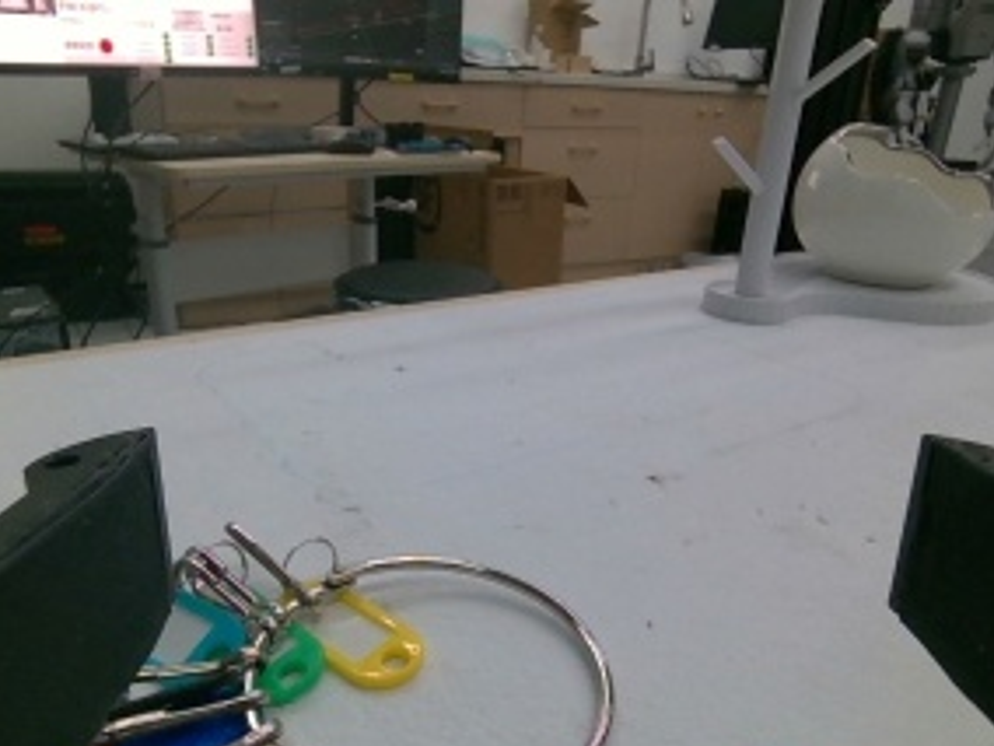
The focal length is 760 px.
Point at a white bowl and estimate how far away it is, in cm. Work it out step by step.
Pixel: (894, 215)
Edge pixels: (804, 174), (970, 257)
Size in pixels = √((970 - 804)² + (257 - 174)²) = 186 px
Actual size ≈ 12.5 cm
Depth = focal length · actual size / size in pixels = 760 · 12.5 / 186 = 51.1 cm
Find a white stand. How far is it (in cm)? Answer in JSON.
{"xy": [967, 299], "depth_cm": 51.5}
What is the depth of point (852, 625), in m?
0.21
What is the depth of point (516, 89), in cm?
257.7
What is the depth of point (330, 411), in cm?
34.4
